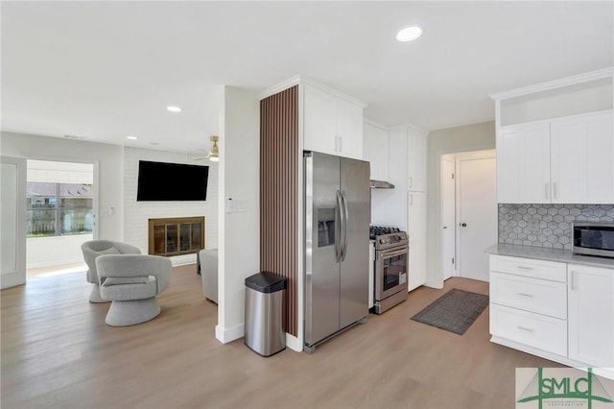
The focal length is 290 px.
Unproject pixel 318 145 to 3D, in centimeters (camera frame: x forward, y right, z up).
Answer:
(282, 11, 58)

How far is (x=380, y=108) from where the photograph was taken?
11.6 ft

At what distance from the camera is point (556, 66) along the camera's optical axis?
2.40 meters

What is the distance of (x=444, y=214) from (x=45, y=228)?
827cm

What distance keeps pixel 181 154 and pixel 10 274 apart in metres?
3.56

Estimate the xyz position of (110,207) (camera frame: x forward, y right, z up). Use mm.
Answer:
(5770, -3935, -67)

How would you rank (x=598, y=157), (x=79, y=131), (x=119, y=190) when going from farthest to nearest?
1. (x=119, y=190)
2. (x=79, y=131)
3. (x=598, y=157)

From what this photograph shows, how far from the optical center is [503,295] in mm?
2732

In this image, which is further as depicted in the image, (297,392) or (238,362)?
(238,362)

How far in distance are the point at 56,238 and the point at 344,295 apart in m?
6.84

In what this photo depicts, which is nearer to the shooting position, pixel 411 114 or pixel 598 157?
pixel 598 157

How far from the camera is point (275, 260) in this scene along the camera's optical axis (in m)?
2.93

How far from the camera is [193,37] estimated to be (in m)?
1.98

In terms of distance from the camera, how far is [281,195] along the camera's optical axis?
9.37 feet

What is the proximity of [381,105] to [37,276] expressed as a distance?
6.72 meters

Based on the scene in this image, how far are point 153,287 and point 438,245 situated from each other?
409 centimetres

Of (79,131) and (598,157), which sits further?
(79,131)

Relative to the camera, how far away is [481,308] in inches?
146

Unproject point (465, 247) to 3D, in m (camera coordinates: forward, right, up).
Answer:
(5.22, 2.88, -0.78)

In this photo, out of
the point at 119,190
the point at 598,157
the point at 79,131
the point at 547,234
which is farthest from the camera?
the point at 119,190

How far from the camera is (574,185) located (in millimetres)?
2623

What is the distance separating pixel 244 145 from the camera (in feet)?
9.71

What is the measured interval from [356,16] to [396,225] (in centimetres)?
312
